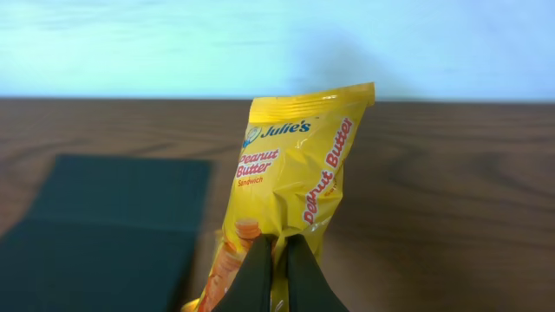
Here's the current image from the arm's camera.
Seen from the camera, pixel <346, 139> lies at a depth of 10 cm.
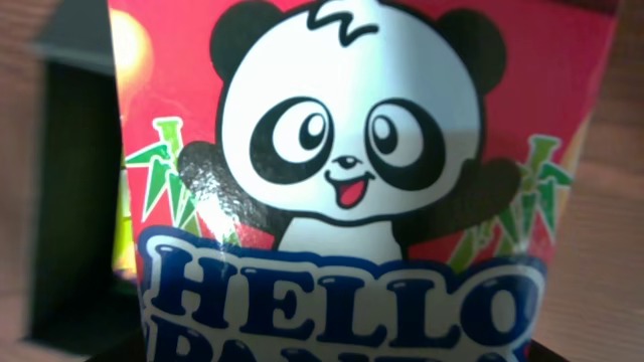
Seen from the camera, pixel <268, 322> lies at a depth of 6 cm.
